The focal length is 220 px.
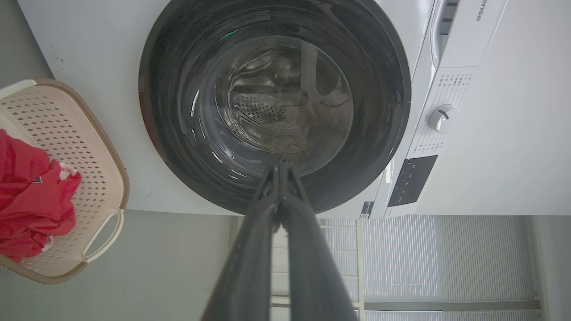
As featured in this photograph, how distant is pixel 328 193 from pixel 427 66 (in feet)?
1.034

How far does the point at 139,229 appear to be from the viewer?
2.413 feet

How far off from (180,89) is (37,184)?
0.958ft

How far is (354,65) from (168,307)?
1143 mm

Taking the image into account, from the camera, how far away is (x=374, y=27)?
1.075ft

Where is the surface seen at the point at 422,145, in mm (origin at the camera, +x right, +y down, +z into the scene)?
(312, -19, 481)

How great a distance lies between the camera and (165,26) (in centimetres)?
33.5

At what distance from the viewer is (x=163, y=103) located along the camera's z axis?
1.342 feet

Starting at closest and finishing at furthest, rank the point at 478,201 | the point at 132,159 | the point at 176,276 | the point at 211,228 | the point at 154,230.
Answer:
1. the point at 132,159
2. the point at 478,201
3. the point at 154,230
4. the point at 176,276
5. the point at 211,228

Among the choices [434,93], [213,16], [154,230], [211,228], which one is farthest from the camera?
[211,228]

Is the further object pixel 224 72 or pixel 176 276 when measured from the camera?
pixel 176 276

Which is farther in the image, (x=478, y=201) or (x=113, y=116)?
(x=478, y=201)

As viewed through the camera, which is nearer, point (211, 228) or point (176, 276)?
point (176, 276)

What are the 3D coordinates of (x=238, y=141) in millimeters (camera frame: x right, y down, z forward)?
(-107, -32, 540)

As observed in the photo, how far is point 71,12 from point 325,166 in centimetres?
55.3

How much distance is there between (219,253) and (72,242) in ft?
4.067

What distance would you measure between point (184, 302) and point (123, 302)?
1.527 ft

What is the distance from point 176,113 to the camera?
0.422 m

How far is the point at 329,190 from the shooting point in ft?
1.625

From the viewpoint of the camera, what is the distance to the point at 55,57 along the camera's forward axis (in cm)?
39.9

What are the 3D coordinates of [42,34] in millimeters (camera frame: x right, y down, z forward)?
(-443, -223, 377)

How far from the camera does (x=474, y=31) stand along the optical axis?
35.3 cm

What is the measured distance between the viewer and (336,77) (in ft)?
1.356
